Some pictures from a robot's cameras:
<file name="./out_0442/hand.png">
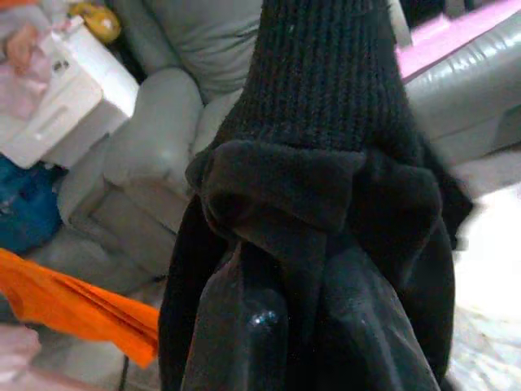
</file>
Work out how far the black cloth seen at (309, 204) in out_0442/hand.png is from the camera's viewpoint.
Maybe 6.2cm.
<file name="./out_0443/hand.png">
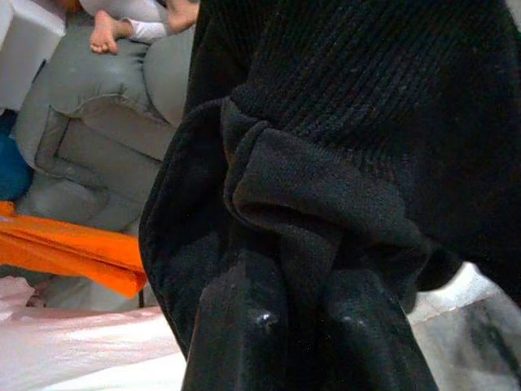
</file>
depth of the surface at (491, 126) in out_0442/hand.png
The camera is 87.0cm from the surface at (491, 126) in out_0442/hand.png.
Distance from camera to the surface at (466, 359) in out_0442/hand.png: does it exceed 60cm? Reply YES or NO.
YES
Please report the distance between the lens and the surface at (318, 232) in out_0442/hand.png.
Roughly 6.2cm.
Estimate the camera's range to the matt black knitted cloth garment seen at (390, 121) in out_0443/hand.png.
Roughly 6.8cm from the viewpoint.
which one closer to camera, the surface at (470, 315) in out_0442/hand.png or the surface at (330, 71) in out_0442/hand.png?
The surface at (330, 71) in out_0442/hand.png is the nearer one.
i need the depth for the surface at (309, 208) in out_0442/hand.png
I'd say 6.2cm.
